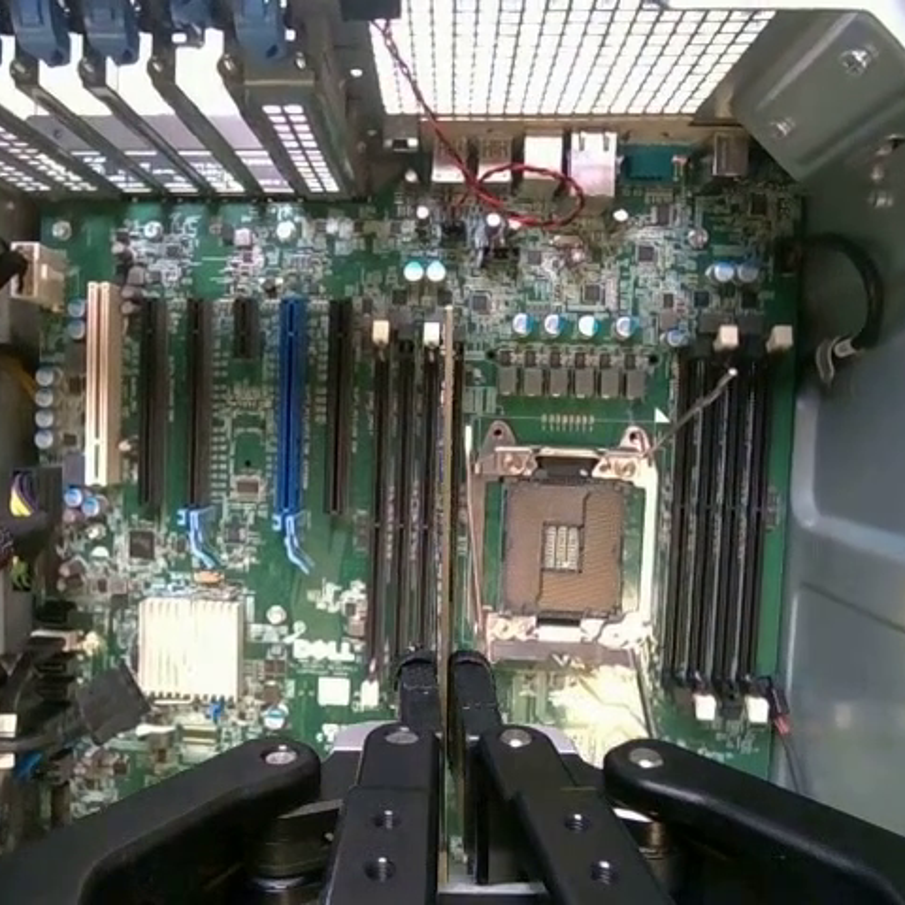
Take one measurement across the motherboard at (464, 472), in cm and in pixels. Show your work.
Real size ≈ 30.5 cm
Endpoints: (65, 495), (788, 455)
Size in the image = √((788 - 65)² + (495 - 455)²) = 724 px
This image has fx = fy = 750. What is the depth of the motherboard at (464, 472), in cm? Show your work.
Depth = focal length × real size / size in the image = 750 × 30.5 / 724 = 31.6 cm
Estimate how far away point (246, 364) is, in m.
0.321
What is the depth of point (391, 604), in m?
0.317
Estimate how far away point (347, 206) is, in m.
0.314
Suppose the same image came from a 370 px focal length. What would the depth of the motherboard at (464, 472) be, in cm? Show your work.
Depth = focal length × real size / size in the image = 370 × 30.5 / 724 = 15.6 cm
